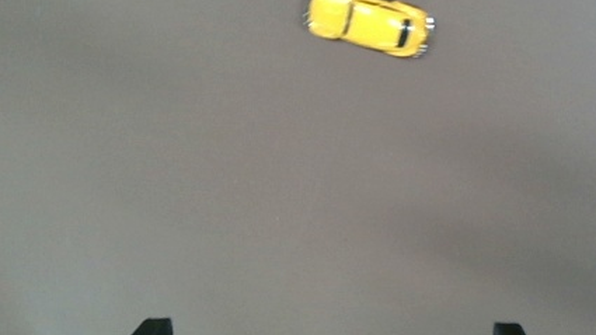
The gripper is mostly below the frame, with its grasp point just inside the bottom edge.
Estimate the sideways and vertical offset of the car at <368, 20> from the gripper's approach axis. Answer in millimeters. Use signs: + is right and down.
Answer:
9, -123
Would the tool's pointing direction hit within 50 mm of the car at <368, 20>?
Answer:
Nope.
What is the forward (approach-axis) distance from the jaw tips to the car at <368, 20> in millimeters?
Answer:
315
